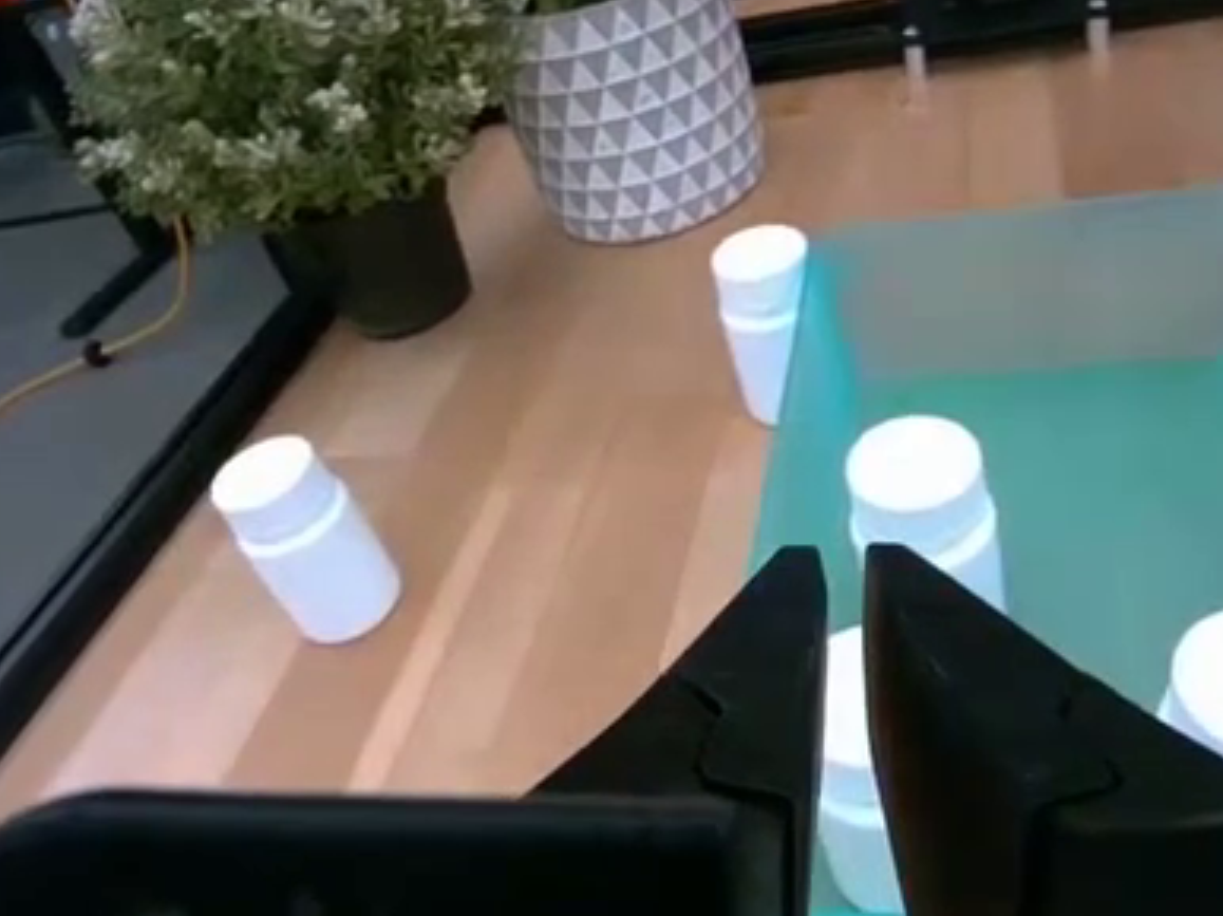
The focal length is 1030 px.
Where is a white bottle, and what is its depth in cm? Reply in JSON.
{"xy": [305, 534], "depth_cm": 34.9}
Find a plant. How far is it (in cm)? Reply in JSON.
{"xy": [299, 58], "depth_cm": 40.9}
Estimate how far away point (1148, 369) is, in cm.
38.9
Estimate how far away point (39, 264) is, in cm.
330.8
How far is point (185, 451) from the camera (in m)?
0.476
